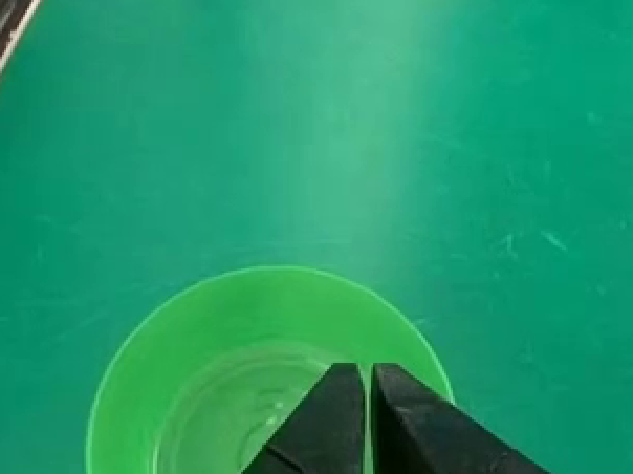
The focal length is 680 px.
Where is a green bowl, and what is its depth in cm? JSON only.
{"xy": [225, 357], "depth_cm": 27.4}
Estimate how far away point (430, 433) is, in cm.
8.0
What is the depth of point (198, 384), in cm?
27.4
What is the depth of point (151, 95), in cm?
36.4
